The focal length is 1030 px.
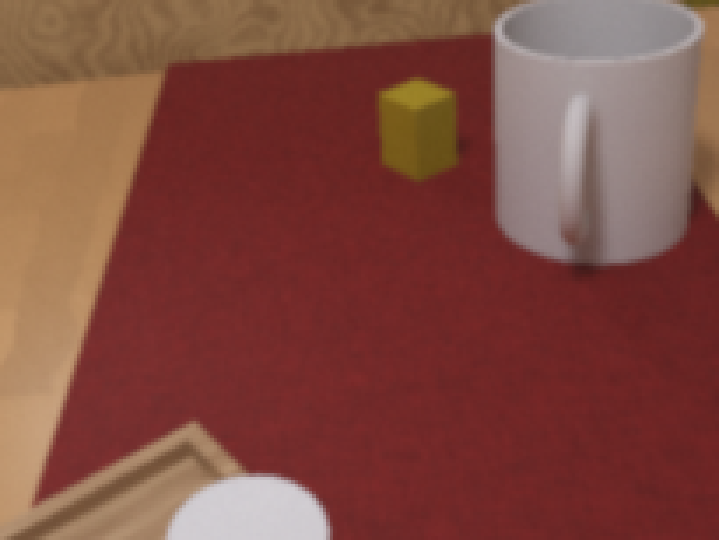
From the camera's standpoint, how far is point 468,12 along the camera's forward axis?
98.8cm

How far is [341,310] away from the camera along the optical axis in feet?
1.581

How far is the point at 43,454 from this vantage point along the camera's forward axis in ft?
1.351

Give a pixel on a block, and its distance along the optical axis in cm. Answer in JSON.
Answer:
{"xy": [419, 127], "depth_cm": 56.3}

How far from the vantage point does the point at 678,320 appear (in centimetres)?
46.3

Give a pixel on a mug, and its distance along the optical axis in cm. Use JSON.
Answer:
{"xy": [619, 113], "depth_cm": 45.9}

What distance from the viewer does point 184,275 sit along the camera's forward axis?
514mm
